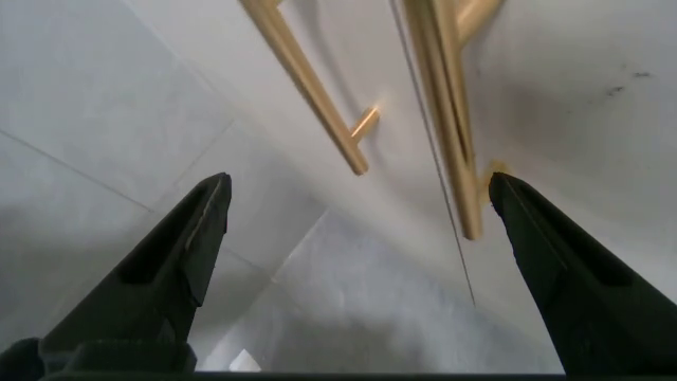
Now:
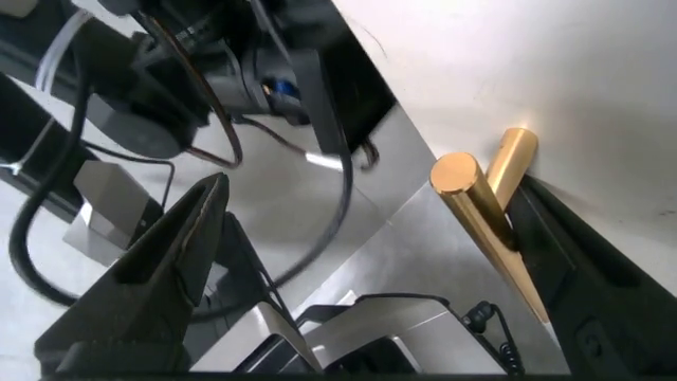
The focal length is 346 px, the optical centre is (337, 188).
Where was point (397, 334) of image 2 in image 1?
out of view
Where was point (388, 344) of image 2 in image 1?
out of view
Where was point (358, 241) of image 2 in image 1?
[242, 309]
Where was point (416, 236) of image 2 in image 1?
[302, 294]
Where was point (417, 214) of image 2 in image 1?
[301, 269]
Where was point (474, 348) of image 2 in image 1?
out of view
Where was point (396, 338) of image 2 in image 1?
out of view
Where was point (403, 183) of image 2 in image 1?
[281, 242]
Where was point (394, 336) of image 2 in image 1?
out of view
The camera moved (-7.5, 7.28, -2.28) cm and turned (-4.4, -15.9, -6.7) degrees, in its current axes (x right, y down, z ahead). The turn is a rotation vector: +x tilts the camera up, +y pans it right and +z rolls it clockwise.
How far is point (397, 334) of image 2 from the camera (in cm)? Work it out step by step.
Same point in image 1: out of view, so can't triangulate
Estimated depth: about 62.2 cm
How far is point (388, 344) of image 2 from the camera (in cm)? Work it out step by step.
Same point in image 1: out of view, so can't triangulate
Estimated depth: about 61.9 cm
